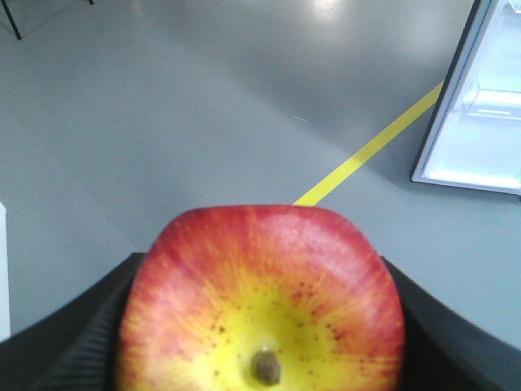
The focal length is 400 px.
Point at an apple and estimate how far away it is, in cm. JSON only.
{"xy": [252, 296], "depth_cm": 8.9}
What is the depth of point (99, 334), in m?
0.079
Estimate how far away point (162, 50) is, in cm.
201.1
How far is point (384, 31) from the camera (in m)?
2.027
